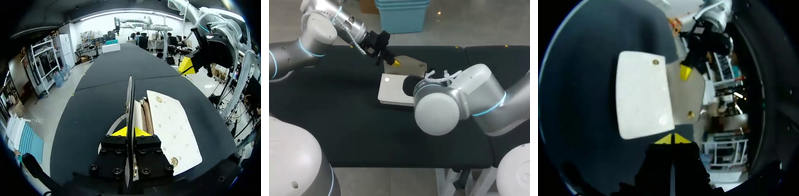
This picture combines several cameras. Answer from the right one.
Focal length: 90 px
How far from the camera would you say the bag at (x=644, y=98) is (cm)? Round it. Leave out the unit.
18
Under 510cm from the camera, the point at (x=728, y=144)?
yep
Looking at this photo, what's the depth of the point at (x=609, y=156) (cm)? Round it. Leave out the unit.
14
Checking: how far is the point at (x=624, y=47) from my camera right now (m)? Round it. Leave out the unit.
0.22
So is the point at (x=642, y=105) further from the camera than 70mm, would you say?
yep
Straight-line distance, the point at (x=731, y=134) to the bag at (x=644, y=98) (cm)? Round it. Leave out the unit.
338
